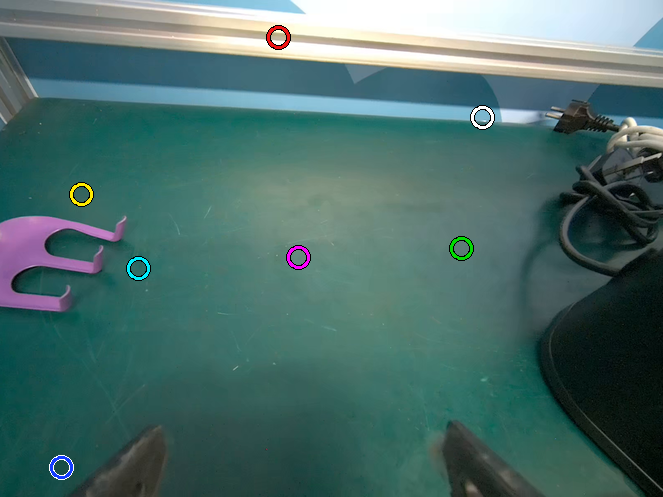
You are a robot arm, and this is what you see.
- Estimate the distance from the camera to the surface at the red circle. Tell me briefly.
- I'd say 30.5 cm.
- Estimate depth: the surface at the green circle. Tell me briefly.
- About 24.2 cm.
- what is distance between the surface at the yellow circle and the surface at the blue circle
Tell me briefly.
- Around 18.6 cm.
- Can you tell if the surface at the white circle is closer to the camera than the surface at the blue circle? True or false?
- false
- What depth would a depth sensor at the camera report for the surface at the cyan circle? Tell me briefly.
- I'd say 17.7 cm.
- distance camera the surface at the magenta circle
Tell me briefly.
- About 20.7 cm.
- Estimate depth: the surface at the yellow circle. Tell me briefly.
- It's 20.9 cm away.
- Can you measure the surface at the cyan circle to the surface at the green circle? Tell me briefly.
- My estimate is 24.7 cm.
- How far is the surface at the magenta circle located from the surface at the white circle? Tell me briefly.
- Just about 37.3 cm.
